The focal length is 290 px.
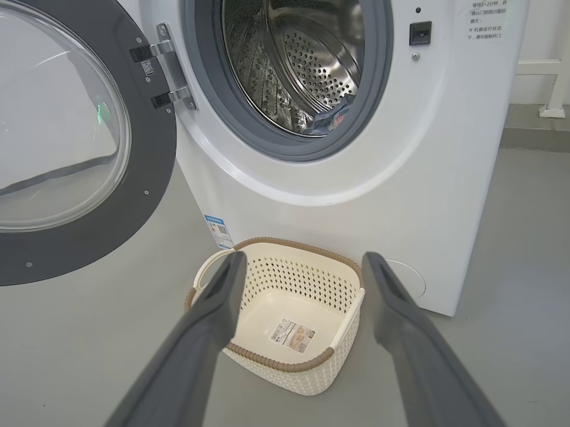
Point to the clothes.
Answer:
(331, 118)

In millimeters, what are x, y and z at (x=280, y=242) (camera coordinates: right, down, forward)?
(-8, 56, 563)

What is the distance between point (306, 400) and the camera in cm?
44.0

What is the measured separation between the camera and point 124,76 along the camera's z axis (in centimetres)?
42.6

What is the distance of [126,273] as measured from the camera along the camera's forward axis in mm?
782

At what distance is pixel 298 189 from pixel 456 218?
9.72 inches

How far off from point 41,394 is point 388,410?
2.018 ft

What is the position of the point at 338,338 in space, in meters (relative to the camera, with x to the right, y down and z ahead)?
(0.065, 0.153, 0.354)

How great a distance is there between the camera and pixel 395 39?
0.304m

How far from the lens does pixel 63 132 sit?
1.290 ft

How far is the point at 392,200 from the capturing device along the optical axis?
1.330 feet

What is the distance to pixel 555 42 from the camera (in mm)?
778

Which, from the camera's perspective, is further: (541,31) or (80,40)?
(541,31)

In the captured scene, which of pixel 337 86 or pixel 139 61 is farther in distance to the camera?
pixel 337 86

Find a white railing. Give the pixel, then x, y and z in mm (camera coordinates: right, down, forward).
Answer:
(567, 66), at (801, -419, 769)

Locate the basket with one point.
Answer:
(283, 363)

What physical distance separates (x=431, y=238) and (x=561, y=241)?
41.3cm

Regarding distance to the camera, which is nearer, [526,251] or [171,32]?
[171,32]

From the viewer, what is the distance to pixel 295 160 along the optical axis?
47.9 centimetres

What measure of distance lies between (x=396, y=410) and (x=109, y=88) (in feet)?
1.996
